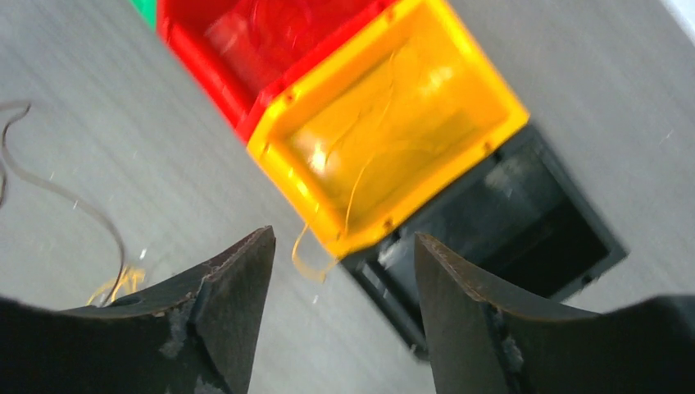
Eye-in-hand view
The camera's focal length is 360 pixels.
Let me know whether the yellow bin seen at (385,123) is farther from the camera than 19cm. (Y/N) Y.
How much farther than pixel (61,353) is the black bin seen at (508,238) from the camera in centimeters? It's 28.6cm farther away.
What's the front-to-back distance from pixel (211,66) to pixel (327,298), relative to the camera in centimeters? It's 6.1cm farther away.
